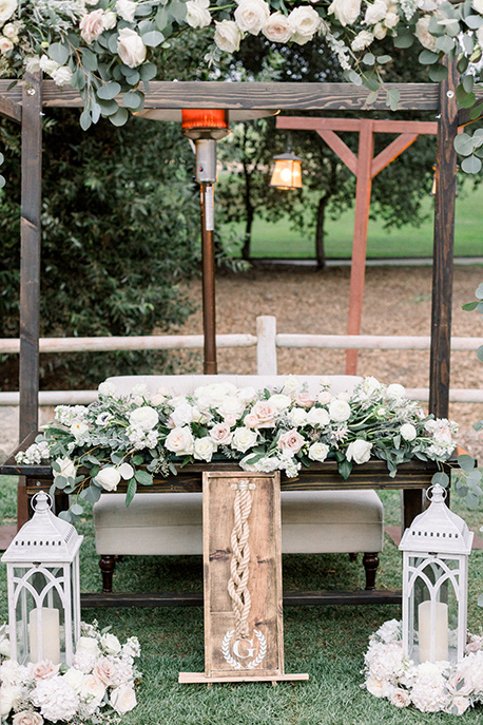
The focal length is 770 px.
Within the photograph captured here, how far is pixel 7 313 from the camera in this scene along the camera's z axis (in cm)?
707

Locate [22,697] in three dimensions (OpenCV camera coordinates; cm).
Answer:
(-68, 104, 240)

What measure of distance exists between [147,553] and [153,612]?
259mm

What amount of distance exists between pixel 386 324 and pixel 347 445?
900 centimetres

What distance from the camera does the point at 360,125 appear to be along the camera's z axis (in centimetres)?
544

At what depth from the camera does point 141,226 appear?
252 inches

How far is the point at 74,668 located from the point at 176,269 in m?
4.66

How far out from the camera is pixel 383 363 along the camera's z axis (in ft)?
32.1

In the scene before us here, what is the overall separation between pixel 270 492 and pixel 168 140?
4.62 meters

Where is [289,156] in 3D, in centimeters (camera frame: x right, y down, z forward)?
(41, -177, 666)

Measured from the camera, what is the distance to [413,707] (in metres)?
2.51

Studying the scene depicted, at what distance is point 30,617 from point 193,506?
0.91 m

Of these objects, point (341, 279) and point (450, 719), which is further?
point (341, 279)

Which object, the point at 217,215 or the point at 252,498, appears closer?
the point at 252,498

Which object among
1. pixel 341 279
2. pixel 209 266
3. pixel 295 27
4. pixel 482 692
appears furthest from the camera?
pixel 341 279

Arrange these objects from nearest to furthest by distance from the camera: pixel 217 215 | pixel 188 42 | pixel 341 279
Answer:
pixel 188 42
pixel 217 215
pixel 341 279

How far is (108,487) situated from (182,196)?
439 cm

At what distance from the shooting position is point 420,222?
14.0 metres

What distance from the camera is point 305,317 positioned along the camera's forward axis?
11603 mm

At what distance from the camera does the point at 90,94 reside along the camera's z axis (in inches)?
80.4

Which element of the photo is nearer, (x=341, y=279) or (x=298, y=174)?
(x=298, y=174)

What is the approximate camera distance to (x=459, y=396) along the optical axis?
5.48 metres

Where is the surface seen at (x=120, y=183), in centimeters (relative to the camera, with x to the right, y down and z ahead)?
(-96, -143, 618)
